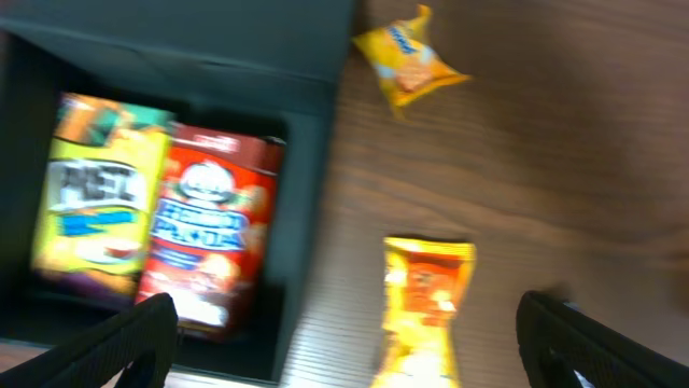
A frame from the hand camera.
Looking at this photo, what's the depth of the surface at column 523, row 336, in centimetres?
9.0

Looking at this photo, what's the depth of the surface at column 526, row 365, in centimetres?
8.8

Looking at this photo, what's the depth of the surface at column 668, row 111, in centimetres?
29.3

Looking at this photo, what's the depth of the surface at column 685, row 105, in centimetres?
29.3

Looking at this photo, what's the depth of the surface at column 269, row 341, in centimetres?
25.4

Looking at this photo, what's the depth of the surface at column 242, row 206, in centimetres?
23.6

